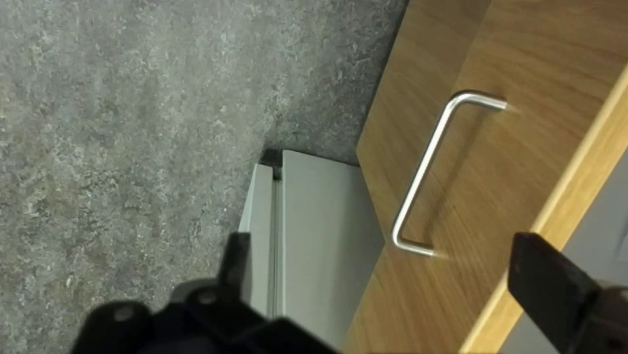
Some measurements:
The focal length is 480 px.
**Question:** How far is it from the spot at (386,136) over to the drawer handle at (423,172)?
**Answer:** They're about 0.52 m apart.

**Question:** How far is it from the spot at (425,257) over to the spot at (627,267)?
**Answer:** They're about 0.17 m apart.

**Question:** How far is it from the spot at (494,324) over to the spot at (268,176)?
**Answer:** They're about 0.75 m apart.

**Question:** How far is it from the spot at (241,180) over to the spot at (69,269)?
**Answer:** They're about 0.54 m apart.

**Question:** Which one is less deep in the scene, the spot at (627,267) or the drawer handle at (423,172)?
**Answer:** That would be the drawer handle at (423,172).

**Question:** how far away is the spot at (268,176) from the camera in this shot
**Answer:** The spot at (268,176) sits about 0.97 m away.

**Question:** Depth check: is the spot at (494,324) in front of the spot at (69,269) from the camera's point of view? Return a boolean.
**Answer:** true

